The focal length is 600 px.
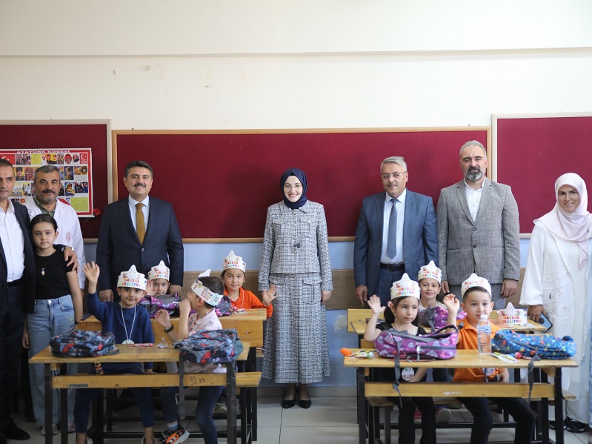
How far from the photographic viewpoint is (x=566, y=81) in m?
5.24

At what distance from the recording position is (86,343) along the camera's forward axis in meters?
3.27

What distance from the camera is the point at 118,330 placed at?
3.84 m

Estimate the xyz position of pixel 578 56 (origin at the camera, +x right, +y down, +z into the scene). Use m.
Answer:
(2.43, -1.42, 5.23)

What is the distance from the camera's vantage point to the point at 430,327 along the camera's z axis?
4051mm

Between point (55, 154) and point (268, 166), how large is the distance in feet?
6.03

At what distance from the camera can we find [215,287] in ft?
12.1

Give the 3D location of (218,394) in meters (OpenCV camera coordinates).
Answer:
(-0.46, 1.04, 3.61)

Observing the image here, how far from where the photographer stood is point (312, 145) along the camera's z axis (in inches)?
206

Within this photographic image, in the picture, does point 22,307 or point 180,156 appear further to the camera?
point 180,156

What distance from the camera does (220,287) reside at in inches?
146

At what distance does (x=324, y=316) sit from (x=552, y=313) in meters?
1.74

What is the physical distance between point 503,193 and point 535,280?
0.74 meters

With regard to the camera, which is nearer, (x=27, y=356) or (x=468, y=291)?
(x=468, y=291)

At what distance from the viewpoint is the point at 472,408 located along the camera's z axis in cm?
351

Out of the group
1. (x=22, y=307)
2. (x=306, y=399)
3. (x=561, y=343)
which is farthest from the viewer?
(x=306, y=399)

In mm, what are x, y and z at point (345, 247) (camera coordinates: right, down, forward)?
(434, 227, 5276)

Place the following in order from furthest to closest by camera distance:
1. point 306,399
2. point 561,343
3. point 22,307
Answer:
1. point 306,399
2. point 22,307
3. point 561,343

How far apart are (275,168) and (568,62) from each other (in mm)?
2692

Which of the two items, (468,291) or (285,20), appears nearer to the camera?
(468,291)

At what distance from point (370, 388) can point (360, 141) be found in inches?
99.2

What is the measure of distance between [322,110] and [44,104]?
2.40m

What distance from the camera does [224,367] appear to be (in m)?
3.41
